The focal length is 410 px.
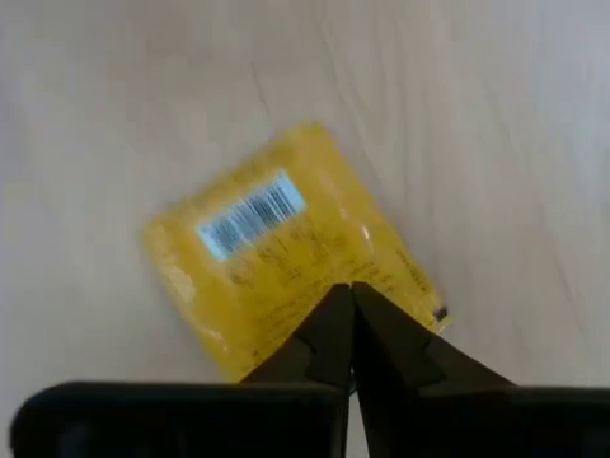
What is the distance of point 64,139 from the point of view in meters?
0.130

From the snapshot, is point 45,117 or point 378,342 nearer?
point 378,342

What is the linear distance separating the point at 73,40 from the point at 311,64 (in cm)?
7.7

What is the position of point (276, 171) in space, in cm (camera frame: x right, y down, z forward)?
(-0.9, -1.7, 12.4)

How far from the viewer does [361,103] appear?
0.425 ft

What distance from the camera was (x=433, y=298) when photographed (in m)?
0.120

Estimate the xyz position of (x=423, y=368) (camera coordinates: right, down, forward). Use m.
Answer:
(0.018, 0.022, 0.063)

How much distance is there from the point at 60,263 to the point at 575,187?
0.529ft

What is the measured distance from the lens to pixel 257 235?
12.1cm

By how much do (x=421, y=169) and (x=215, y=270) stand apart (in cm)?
7.0

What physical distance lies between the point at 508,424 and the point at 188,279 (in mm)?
99

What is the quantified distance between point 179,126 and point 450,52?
0.089 meters

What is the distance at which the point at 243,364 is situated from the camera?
118 millimetres

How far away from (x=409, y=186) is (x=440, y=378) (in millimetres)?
77

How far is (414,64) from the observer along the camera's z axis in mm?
130

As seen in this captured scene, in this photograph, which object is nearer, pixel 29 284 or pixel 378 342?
pixel 378 342

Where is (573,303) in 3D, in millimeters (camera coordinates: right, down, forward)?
(82, 23, 123)

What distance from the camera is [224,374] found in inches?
4.82

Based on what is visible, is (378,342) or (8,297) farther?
(8,297)

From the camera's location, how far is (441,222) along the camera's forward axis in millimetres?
126

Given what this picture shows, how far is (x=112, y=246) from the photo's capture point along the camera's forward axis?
0.127 m
